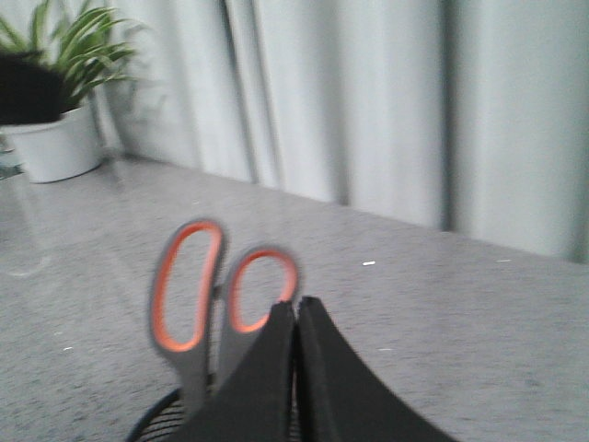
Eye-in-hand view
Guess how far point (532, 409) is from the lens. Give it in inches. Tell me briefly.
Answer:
I'd estimate 11.8 inches.
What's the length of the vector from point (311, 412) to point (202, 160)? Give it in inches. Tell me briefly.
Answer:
Roughly 31.7 inches.
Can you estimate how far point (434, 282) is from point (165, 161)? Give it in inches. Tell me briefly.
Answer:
It comes to 26.5 inches.
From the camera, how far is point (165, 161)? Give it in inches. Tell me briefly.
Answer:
Looks like 37.2 inches.
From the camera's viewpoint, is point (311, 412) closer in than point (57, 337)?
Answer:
Yes.
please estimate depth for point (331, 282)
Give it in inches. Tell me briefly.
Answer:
The camera is 18.2 inches from point (331, 282).
